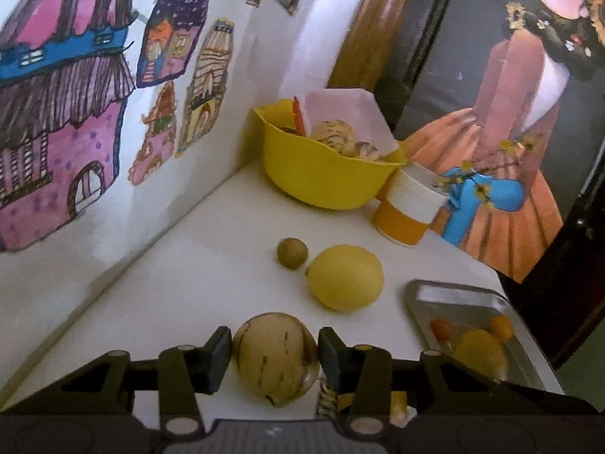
the yellow-green round fruit at (x=346, y=280) - width ... 2.4 inches
camera range to the grey metal tray at (x=468, y=307) ... 13.1 inches
less depth (the yellow bowl at (x=325, y=178) vs the yellow-green round fruit at (x=346, y=280)) ... The yellow-green round fruit
